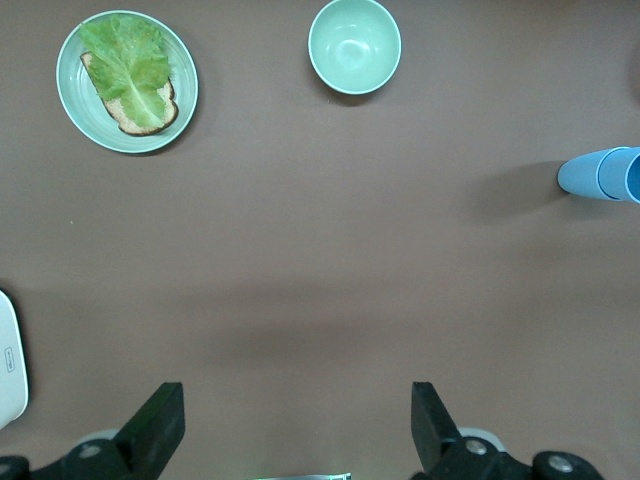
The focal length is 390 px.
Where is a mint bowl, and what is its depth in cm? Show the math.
Position in the image: (354, 34)
Endpoints: (308, 47), (400, 47)
Apparent size = 400 − 308 = 92 px
True size ≈ 13.6 cm
Depth = focal length × true size / apparent size = 390 × 13.6 / 92 = 57.7 cm
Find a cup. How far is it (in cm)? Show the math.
Position in the image: (578, 175)
Endpoints: (586, 196), (594, 152)
Apparent size = √((594 − 586)² + (196 − 152)²) = 45 px
True size ≈ 6.8 cm
Depth = focal length × true size / apparent size = 390 × 6.8 / 45 = 58.9 cm
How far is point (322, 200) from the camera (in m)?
0.634
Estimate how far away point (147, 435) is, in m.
0.120
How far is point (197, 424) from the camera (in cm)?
67.2
